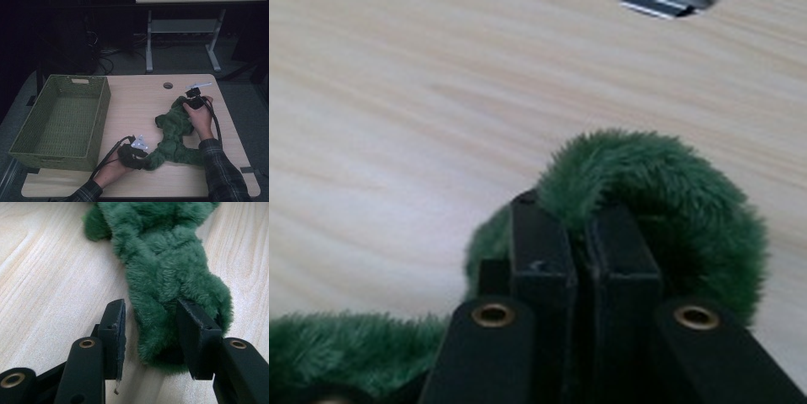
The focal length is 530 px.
Q: Give the depth of point (796, 219) relative to the camera. Report lengths in centimeters. No need to be exact.
A: It's 17 cm away.
Q: I'm trying to figure out if point (600, 5) or point (540, 298) is closer to the camera. Which?
A: Point (540, 298) is closer to the camera.
Q: which is deeper point (704, 74) or point (506, 344)
A: That's point (704, 74).
Q: Need depth of point (277, 282) from the camera. Report lengths in centimeters. No need to be exact.
A: 16 cm, roughly.
Q: Estimate how far point (277, 282) lies from point (600, 5) in the physical scene. Report lengths in centimeters. No need to be exact.
A: My estimate is 16 cm.
Q: Depth of point (716, 315) from the viewer? Report lengths in centimeters. No need to be exact.
A: It's about 7 cm away.
Q: Between point (704, 74) and point (540, 298), how far is it? Report lengths in centimeters. No need to be exact.
A: They're about 15 cm apart.
